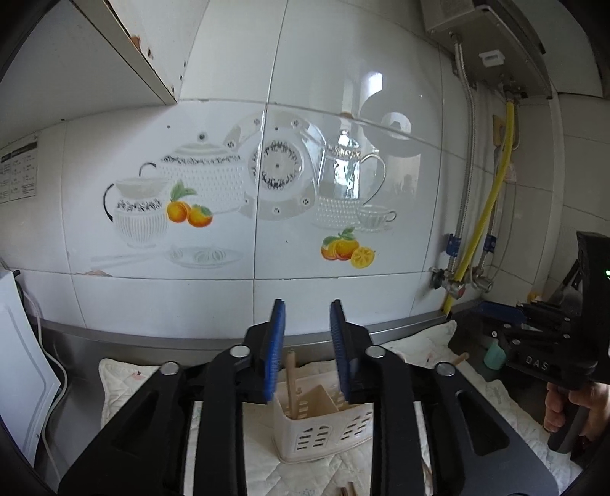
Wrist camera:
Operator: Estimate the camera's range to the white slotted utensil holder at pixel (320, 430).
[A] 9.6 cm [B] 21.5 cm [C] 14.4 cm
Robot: B
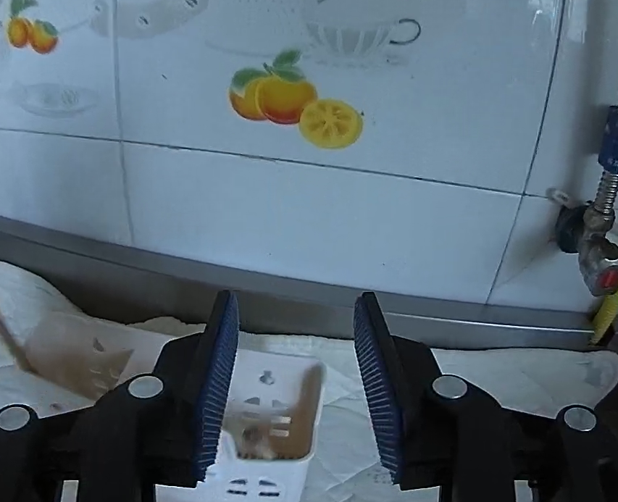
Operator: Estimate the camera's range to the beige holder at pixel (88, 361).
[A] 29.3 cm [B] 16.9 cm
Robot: A
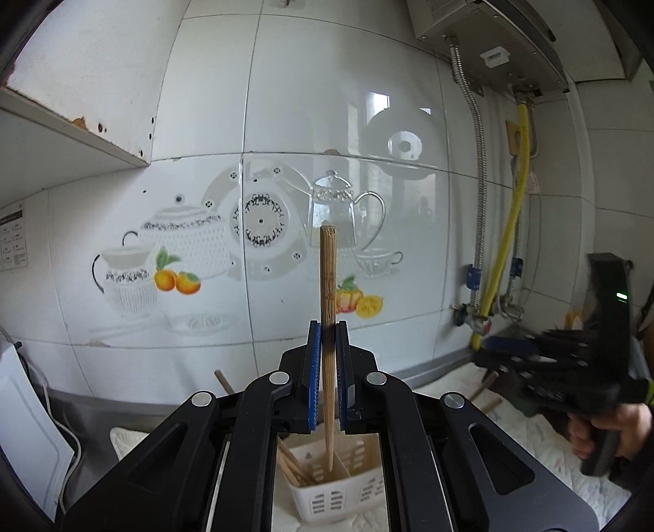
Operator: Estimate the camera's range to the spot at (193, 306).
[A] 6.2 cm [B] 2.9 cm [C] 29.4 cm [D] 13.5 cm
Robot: C
